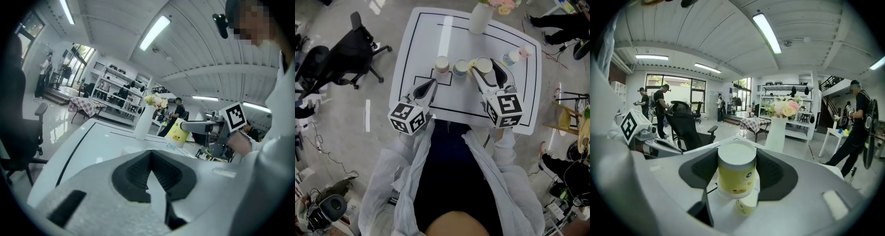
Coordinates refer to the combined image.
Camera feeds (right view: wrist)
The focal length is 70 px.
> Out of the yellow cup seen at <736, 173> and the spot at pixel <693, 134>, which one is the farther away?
I think the spot at pixel <693, 134>.
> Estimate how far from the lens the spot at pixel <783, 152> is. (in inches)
Approximately 56.7 inches.
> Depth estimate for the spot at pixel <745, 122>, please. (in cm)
It's 201.9 centimetres away.
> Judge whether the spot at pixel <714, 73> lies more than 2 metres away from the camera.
yes
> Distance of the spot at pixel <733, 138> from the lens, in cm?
I'd estimate 56.2 centimetres.
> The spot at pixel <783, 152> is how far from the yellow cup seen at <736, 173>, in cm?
Straight line: 198.9 centimetres.
